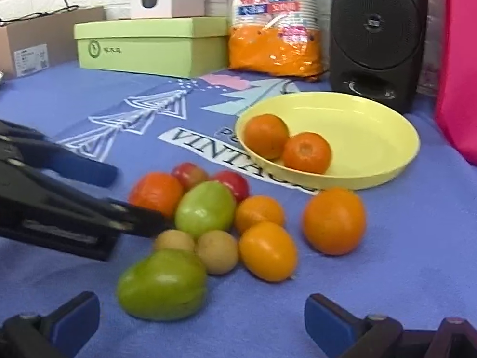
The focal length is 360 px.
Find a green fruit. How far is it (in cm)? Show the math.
Position in the image: (161, 285)
Opposite edges: (116, 285), (207, 285)
Span in pixels = 207 − 116 = 91 px
Real span ≈ 4.6 cm
Depth = focal length × real span ÷ span in pixels = 360 × 4.6 ÷ 91 = 18.2 cm
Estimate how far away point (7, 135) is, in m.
0.205
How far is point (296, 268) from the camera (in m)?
0.214
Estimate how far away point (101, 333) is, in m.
0.176
